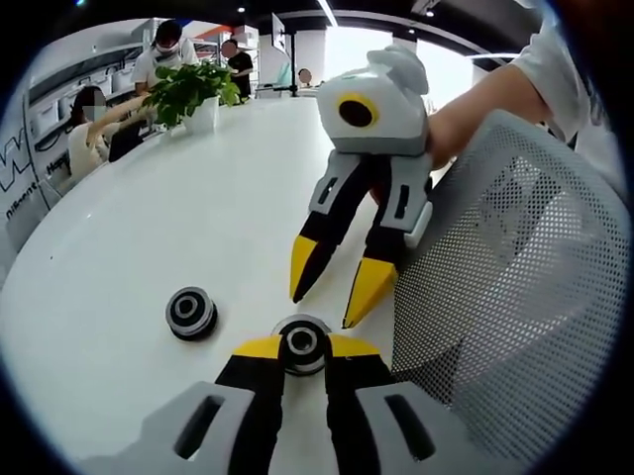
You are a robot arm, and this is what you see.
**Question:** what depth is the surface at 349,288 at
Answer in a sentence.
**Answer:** I'd say 17 centimeters.

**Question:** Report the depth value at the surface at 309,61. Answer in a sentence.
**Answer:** I'd say 353 centimeters.

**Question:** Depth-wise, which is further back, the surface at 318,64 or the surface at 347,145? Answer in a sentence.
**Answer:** My answer is the surface at 318,64.

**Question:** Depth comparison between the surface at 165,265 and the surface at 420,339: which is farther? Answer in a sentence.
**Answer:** It's the surface at 165,265.

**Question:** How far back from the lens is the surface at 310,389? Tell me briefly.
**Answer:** Approximately 11 centimeters.

